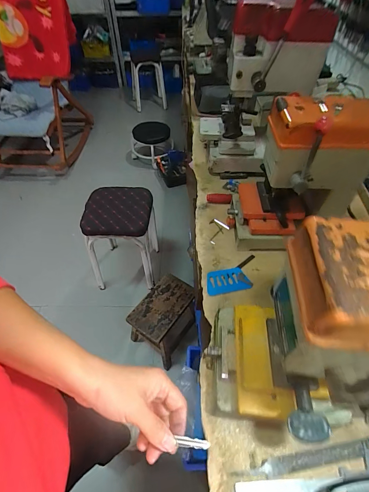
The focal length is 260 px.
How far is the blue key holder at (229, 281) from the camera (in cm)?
58.6
